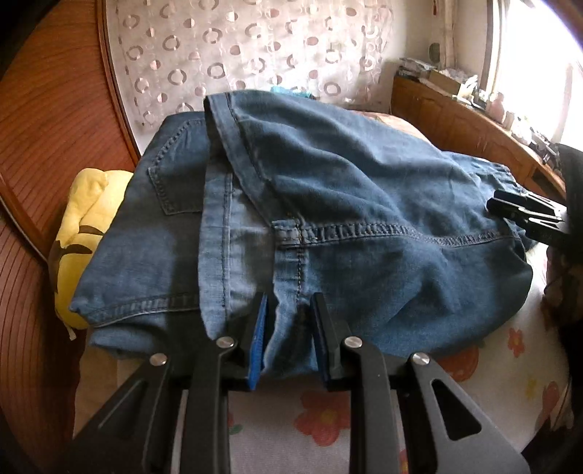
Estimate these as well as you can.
### Compute the depth of point (163, 232) in camera coordinates.
That's 143 mm.

### Point (372, 358) is how far from the camera?
Roughly 67 mm.

### What's the range from the camera to point (398, 252)?
The depth is 124 mm.

### How far is it from the bed at (328, 412) over to point (241, 240)?
It's about 124 mm.

### From where this photo was taken, how far away is the pants at (328, 204)?
Estimated at 138 mm.

### What distance separates the bed at (328, 412) from the camera?
Close to 111 mm.

### How far does the camera sit from point (241, 240)?
131 mm or so.

